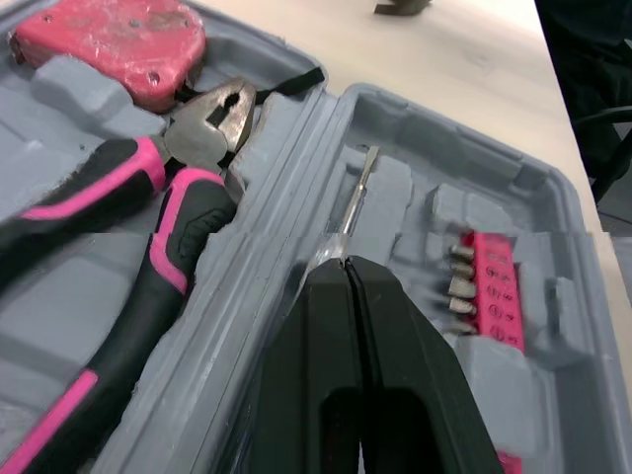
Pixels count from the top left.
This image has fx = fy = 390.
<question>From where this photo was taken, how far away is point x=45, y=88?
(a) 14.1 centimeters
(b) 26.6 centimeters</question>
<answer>a</answer>
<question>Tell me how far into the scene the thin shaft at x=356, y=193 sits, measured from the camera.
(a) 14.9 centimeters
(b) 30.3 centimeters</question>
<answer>a</answer>
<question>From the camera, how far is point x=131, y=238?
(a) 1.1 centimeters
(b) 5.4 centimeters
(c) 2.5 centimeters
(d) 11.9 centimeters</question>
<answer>d</answer>
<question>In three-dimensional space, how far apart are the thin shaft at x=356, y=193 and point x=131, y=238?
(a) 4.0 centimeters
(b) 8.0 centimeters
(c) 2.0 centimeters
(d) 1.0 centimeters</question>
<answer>b</answer>
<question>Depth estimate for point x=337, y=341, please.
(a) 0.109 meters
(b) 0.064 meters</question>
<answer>b</answer>
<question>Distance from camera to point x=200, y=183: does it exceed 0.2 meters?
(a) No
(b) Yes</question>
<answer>a</answer>
